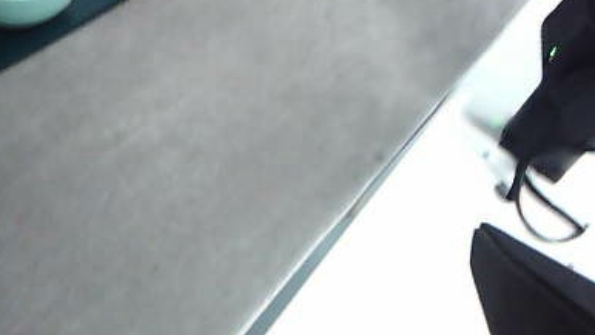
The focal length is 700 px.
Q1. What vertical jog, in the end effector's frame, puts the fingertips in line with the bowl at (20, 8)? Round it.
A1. It's 6 cm down in the gripper's frame.

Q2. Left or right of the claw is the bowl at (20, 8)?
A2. The bowl at (20, 8)? left.

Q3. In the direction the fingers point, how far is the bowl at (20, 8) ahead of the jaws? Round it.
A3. Roughly 40 cm ahead of the tips.

